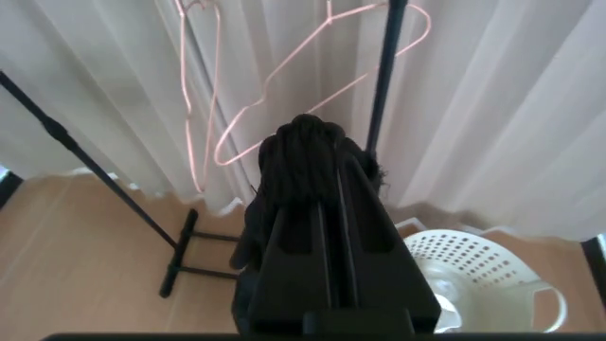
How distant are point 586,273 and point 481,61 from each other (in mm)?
1143

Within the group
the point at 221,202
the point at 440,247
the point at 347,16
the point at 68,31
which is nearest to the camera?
the point at 347,16

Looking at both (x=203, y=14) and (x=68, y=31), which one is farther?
(x=68, y=31)

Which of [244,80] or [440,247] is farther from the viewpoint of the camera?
[440,247]

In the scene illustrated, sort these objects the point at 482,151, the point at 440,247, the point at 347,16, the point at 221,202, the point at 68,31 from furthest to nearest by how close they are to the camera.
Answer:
the point at 221,202 > the point at 440,247 > the point at 482,151 > the point at 68,31 > the point at 347,16

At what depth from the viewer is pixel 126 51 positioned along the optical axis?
774mm

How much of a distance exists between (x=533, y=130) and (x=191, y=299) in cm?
133.0

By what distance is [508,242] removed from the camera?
1.32 meters

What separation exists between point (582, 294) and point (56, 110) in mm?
2086

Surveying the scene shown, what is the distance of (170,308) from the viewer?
4.088 feet

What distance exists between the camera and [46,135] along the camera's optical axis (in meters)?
1.27

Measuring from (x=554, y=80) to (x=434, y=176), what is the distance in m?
0.47

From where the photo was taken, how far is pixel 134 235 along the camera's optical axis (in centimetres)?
144.9

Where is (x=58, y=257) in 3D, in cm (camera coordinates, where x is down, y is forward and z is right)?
(39.6, 140.0, -113.8)

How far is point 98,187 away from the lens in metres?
1.64

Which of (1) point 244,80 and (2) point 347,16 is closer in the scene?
(2) point 347,16

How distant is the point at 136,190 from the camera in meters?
1.56

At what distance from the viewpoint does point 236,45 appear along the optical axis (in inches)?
28.47

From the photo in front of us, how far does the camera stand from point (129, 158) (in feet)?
4.13

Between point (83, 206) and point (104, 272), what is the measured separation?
1.403ft

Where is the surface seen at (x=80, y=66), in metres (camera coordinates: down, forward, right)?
(-0.297, 0.852, -0.628)

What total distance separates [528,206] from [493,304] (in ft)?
1.25

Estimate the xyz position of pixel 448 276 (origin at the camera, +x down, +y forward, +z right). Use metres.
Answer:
(0.417, 1.218, 0.581)
